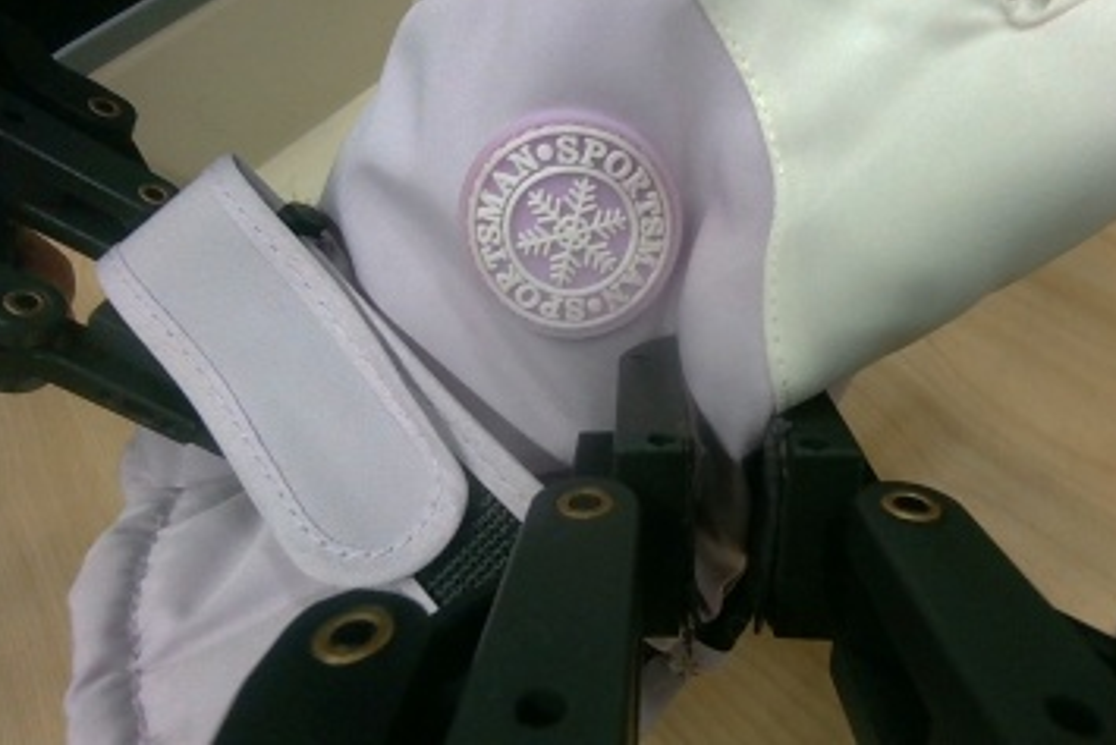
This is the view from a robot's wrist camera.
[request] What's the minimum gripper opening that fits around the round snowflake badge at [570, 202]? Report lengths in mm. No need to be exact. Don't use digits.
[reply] Twenty-five millimetres
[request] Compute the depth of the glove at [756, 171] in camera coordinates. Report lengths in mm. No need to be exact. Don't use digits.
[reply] Seventy-nine millimetres
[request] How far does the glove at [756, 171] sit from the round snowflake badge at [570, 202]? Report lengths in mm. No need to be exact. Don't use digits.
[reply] Twenty-two millimetres
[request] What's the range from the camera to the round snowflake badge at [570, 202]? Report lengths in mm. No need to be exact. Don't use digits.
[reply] Eighty-three millimetres
